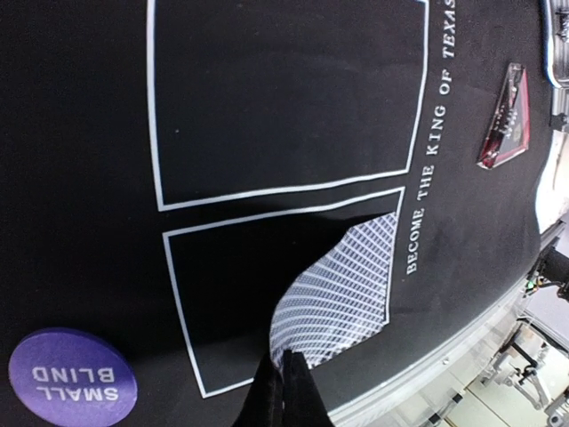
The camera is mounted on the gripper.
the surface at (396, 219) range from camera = 12.5 centimetres
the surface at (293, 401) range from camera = 6.5 centimetres
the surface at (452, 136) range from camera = 12.3 centimetres
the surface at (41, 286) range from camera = 6.4 centimetres
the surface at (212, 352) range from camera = 9.9 centimetres
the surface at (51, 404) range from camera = 6.9 centimetres
